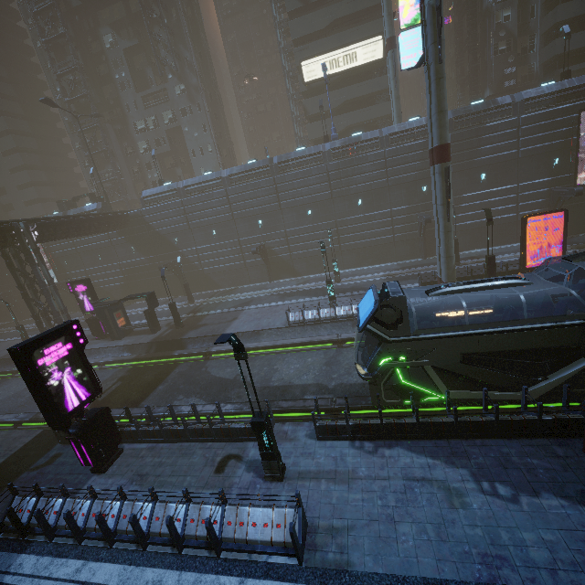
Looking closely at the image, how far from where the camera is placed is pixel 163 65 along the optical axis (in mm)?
43812

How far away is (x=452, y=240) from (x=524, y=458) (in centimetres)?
1440

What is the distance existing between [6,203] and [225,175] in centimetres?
5379

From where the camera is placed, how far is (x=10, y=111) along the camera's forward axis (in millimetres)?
53062

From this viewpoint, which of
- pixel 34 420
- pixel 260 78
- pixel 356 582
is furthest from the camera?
pixel 260 78

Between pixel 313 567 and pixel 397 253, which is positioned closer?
pixel 313 567

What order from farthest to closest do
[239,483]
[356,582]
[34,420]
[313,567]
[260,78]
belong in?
[260,78] → [34,420] → [239,483] → [313,567] → [356,582]

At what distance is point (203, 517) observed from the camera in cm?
855

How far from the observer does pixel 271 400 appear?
1462 cm

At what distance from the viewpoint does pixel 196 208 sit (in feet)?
117

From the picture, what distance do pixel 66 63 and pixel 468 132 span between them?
57.6 m

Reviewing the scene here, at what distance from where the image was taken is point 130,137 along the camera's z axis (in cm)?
4881

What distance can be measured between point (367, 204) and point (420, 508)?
1145 inches

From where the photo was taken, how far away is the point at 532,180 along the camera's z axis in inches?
1134

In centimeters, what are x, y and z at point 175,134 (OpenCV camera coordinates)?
(-2006, -2714, 5034)

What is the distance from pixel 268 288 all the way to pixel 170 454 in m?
23.3

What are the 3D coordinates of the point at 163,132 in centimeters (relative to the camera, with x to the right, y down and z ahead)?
(-2102, -2607, 4753)

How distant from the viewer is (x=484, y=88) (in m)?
36.4

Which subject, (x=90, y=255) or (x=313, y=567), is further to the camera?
(x=90, y=255)

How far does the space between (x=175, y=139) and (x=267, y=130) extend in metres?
26.1

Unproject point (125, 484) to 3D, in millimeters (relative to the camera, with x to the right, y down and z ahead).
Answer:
(-6282, 7246, 11016)

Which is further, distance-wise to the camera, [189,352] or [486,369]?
[189,352]

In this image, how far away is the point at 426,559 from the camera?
7004 millimetres
